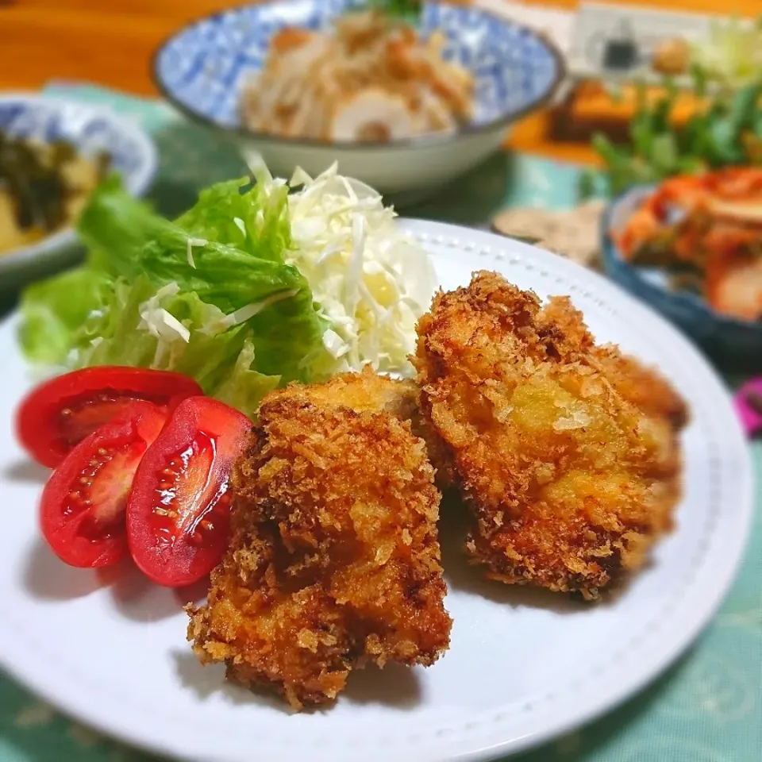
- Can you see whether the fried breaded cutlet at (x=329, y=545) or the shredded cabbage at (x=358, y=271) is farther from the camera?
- the shredded cabbage
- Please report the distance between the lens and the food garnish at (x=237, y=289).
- around 0.368 metres
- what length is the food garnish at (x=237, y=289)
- around 0.136 metres
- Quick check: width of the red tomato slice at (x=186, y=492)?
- around 0.028 metres
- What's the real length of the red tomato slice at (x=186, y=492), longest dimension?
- around 0.054 metres
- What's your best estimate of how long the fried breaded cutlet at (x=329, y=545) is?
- around 0.090 metres
